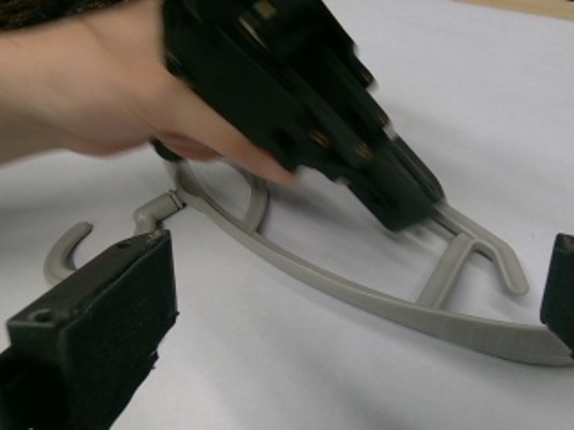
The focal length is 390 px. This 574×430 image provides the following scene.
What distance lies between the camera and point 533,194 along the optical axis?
0.667 feet

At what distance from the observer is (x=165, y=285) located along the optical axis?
0.086m

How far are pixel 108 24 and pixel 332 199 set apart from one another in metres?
0.138

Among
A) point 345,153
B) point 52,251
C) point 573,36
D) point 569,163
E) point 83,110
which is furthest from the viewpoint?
point 573,36

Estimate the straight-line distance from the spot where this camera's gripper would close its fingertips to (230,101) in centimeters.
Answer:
7.5

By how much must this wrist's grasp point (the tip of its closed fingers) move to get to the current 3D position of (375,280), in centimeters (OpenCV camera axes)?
(2.5, 2.5, 7.5)

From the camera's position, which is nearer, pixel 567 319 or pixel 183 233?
pixel 567 319

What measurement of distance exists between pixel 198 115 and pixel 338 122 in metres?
0.059

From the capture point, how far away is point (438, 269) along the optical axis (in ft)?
0.604

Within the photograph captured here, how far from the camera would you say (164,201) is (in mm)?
251

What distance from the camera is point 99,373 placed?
0.215ft

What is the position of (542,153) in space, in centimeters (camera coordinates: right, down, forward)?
(15.5, -3.8, 22.3)

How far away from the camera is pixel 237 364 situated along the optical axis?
17.4 cm

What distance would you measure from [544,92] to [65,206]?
1.120 feet

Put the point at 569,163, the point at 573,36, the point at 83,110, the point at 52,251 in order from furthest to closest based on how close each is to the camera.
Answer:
the point at 573,36, the point at 52,251, the point at 569,163, the point at 83,110

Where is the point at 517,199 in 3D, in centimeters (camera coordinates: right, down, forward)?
(12.6, -0.8, 20.3)

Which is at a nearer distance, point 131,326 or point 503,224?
point 131,326

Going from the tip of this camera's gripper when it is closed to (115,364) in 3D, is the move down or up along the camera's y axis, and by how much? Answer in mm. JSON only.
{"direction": "down", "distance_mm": 19}

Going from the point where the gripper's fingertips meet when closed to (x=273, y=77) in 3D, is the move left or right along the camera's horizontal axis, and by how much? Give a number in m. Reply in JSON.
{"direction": "left", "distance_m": 0.023}

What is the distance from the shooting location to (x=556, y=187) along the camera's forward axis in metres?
0.204

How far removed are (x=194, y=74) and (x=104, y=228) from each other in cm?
14.3

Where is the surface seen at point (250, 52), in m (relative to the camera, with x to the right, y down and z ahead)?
(-0.013, -0.058, 0.140)

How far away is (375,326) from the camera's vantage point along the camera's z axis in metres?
0.172

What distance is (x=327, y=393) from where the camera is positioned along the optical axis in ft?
0.515

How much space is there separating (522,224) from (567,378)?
7.9 cm

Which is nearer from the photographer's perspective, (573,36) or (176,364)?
(176,364)

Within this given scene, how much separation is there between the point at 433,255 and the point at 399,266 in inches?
0.73
